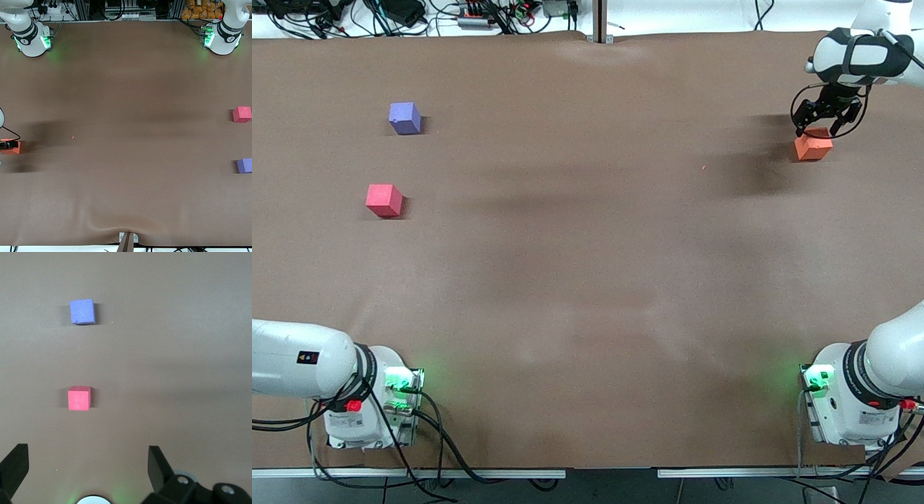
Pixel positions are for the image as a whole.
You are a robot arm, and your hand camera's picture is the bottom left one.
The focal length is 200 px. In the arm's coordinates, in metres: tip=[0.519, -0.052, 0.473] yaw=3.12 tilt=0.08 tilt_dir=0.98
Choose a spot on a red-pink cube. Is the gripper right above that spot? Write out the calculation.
Red-pink cube: at (80, 398)
Spot straight below the gripper: (104, 376)
Gap right in the picture ≈ -0.071 m
Gap up in the picture ≈ -0.057 m
Picture right, in the arm's axes = (cos(yaw), sin(yaw)) = (cos(3.12), sin(3.12)) = (-1.000, 0.022)
Picture up, in the arm's axes = (-sin(yaw), cos(yaw)) = (-0.022, -1.000)
Move = gap right × picture right + gap up × picture up = -0.071 × (-1.000, 0.022) + (-0.057) × (-0.022, -1.000) = (0.072, 0.055) m
Target = tip + move = (0.519, -0.052) + (0.072, 0.055) = (0.591, 0.003) m
Length of the move = √(0.072² + 0.055²) = 0.091 m
Lined up (within 0.02 m)? 0.091 ≥ 0.02, so no
